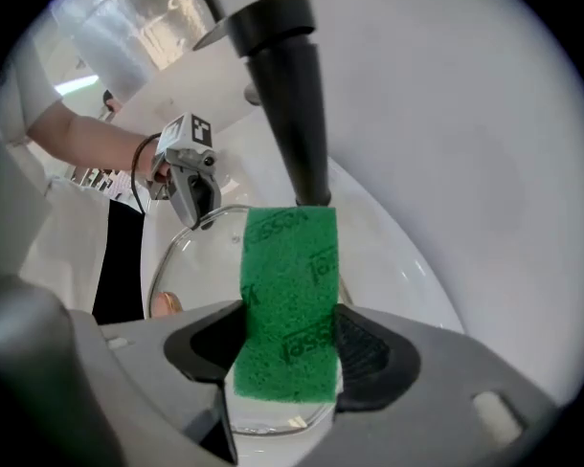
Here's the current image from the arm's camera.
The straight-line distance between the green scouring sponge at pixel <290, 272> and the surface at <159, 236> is 12 inches.
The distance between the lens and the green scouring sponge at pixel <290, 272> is 4 inches.
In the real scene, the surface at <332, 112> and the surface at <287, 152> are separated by 4 inches, point to point.
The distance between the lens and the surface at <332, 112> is 6 inches.
